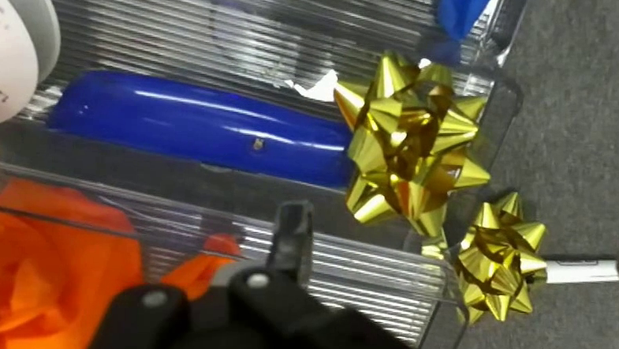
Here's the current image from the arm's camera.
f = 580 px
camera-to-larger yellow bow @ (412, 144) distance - 206 mm
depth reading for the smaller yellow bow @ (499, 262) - 283 mm
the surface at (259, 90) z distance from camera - 274 mm
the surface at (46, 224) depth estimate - 205 mm
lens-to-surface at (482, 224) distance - 284 mm
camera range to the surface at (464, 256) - 283 mm
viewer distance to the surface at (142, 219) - 222 mm
